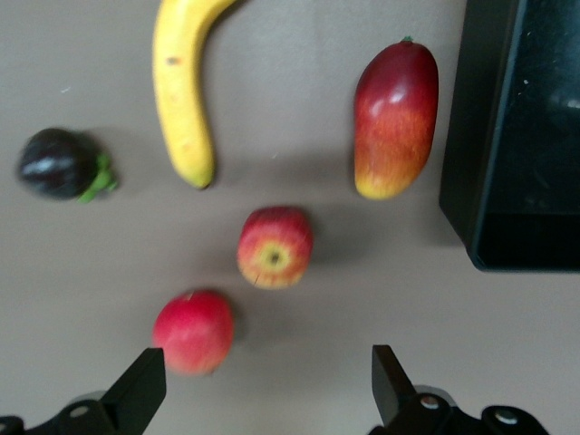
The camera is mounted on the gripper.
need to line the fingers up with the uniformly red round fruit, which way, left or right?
left
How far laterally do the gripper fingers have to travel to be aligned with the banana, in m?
left by 0.078 metres
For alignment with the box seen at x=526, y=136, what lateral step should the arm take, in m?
right by 0.215 metres
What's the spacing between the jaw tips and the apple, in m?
roughly 0.134 metres
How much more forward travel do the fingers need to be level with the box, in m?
roughly 0.152 metres
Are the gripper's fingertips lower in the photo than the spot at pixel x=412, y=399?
no
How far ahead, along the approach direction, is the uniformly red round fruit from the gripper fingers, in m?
roughly 0.155 metres
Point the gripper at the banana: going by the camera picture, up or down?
up
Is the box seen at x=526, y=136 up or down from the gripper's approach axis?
up
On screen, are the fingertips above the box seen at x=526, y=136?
no
